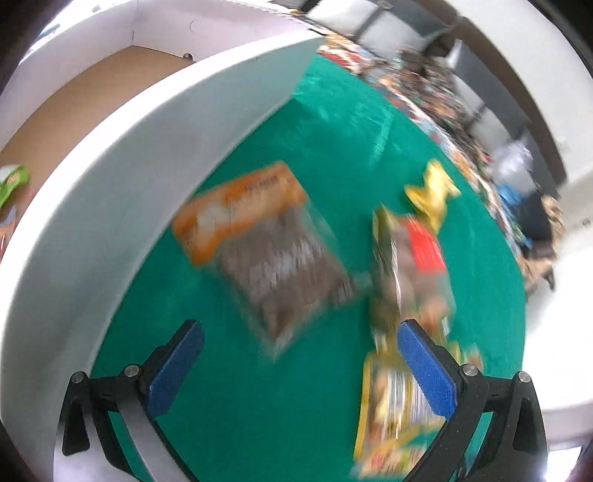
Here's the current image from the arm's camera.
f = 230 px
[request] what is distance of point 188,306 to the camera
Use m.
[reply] Roughly 0.130 m
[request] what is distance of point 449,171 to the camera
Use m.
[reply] Roughly 0.356 m
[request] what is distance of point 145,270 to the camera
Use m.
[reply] Roughly 0.125 m
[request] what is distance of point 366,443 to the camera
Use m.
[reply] Roughly 0.131 m
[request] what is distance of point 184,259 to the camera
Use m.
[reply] Roughly 0.137 m
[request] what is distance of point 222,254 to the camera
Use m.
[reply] Roughly 0.141 m
